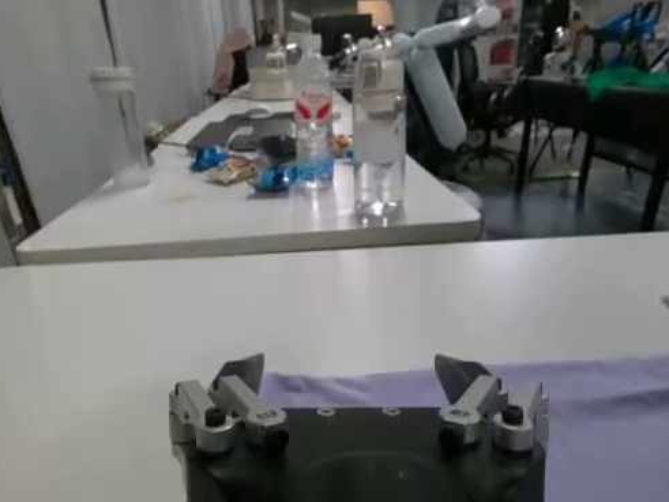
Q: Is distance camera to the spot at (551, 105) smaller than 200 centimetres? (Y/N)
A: N.
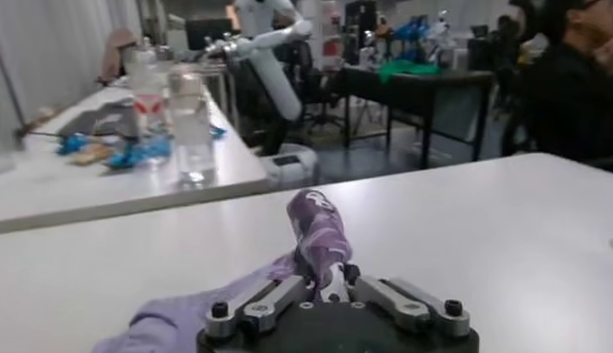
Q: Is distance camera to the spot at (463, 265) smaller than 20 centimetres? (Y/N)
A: N.
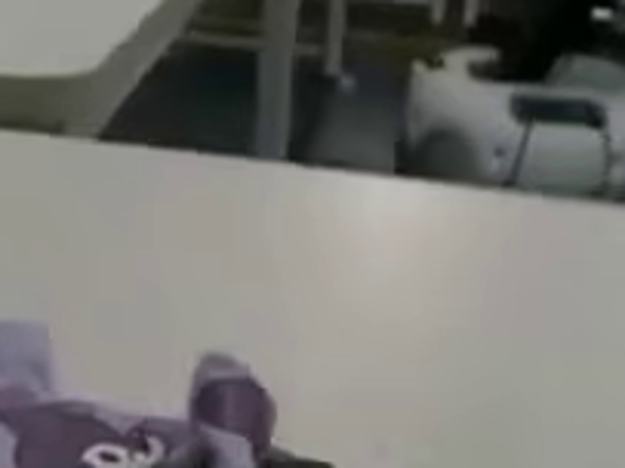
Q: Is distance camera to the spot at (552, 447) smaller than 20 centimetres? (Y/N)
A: N.
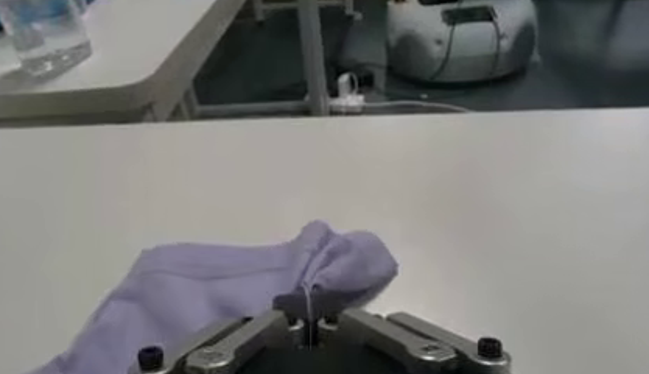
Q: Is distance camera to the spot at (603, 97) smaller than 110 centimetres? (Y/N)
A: N.
